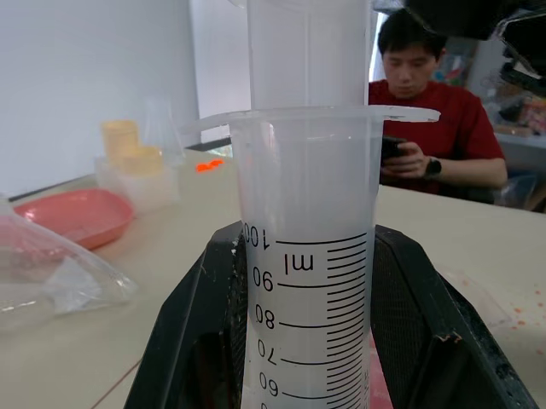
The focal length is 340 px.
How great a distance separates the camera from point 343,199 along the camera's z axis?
0.076 meters

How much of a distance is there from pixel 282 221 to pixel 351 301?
0.086 feet

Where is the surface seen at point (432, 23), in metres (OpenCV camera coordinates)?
(0.090, -0.104, 0.188)

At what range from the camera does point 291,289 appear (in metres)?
0.079

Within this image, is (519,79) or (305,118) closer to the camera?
(305,118)

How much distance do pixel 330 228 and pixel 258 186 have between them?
1.9 centimetres

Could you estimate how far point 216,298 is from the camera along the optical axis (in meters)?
0.064

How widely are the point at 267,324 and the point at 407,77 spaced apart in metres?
1.066

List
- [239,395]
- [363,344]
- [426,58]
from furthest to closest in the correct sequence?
[426,58] → [363,344] → [239,395]

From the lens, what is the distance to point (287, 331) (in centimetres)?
8.2

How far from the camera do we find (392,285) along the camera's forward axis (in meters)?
0.074

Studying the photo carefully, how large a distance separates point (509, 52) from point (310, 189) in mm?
188

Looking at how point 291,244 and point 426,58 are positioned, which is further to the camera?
point 426,58

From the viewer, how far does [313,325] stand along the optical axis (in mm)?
80

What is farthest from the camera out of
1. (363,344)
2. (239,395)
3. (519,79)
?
(519,79)

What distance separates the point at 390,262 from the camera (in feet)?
0.250

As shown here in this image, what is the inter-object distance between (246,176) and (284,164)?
0.036 feet

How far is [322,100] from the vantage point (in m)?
0.078

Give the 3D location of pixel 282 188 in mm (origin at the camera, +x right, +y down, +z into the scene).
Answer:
(2, -4, 75)

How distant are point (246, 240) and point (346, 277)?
0.026 m

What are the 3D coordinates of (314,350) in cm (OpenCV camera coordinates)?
(1.0, 3.6, 8.2)

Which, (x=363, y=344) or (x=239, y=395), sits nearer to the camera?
(x=239, y=395)

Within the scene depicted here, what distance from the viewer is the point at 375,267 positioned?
0.084 metres
